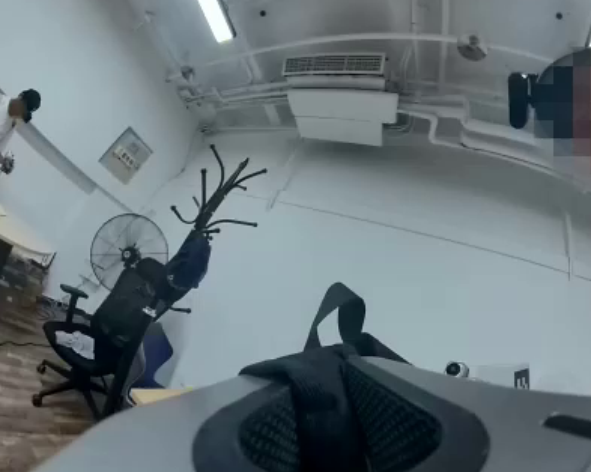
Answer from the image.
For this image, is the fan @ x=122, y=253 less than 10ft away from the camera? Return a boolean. true
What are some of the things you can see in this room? Office chair, coat rack, fan, air conditioner, ceiling light
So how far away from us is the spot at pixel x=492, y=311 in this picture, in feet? 3.5ft
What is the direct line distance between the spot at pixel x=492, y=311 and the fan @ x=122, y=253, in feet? 9.9ft
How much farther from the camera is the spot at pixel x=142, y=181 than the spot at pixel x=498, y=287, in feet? 5.3ft
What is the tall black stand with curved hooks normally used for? Hanging coats and bags
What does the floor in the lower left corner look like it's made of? It looks like it's made of wood or wood-look planks.
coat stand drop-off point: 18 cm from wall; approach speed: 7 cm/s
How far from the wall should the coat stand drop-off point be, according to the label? 18 cm
